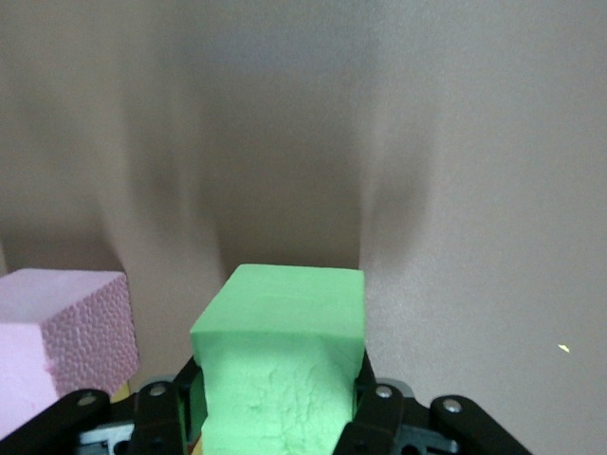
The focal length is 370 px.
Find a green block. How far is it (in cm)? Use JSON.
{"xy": [279, 336], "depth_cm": 12.1}
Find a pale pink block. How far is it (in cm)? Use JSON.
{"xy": [66, 319], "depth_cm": 15.8}
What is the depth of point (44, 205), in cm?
19.5
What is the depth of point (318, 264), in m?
0.187
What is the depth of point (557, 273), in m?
0.176
